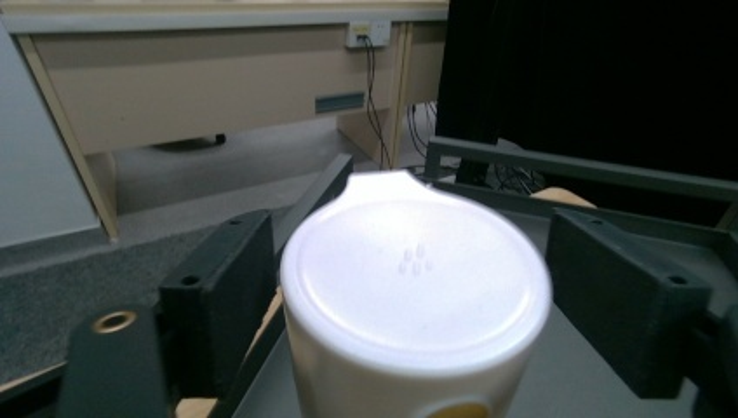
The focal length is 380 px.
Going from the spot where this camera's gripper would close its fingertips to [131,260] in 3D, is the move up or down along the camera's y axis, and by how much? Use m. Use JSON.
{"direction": "down", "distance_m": 0.170}

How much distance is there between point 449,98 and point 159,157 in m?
1.477

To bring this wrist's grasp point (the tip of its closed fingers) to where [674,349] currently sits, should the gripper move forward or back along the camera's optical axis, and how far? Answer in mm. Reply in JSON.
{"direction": "back", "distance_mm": 44}

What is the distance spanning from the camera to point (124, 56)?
112.4 cm

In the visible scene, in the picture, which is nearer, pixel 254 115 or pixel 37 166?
pixel 37 166

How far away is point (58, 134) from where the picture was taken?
114.4 cm

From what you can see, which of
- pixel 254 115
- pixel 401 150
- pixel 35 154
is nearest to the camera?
pixel 35 154

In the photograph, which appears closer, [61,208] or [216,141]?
[61,208]

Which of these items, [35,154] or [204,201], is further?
[204,201]

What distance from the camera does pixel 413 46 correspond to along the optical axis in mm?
1637

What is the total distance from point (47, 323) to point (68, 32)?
822 mm

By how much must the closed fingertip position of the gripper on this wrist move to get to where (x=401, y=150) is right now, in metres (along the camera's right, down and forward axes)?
(0.158, -0.320, 1.891)

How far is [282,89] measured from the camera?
4.777 ft

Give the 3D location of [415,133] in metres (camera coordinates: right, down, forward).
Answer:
(0.255, -0.427, 2.112)

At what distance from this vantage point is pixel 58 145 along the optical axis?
1149 mm

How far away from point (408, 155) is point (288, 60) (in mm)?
825

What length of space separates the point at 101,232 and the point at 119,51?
0.644 m

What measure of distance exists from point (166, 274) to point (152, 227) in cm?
29.3

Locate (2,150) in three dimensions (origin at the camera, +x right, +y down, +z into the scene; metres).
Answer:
(-1.056, -0.170, 1.083)

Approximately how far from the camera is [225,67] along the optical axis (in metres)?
1.293

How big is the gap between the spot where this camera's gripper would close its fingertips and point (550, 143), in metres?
1.341

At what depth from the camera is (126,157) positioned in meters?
1.916

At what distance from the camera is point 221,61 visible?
1279 mm

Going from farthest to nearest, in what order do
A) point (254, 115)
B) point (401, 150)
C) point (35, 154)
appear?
point (401, 150)
point (254, 115)
point (35, 154)

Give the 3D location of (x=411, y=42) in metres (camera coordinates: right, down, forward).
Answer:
(0.181, -0.716, 1.616)

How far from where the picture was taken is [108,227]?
135.7 cm

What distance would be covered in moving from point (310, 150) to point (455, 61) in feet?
3.157
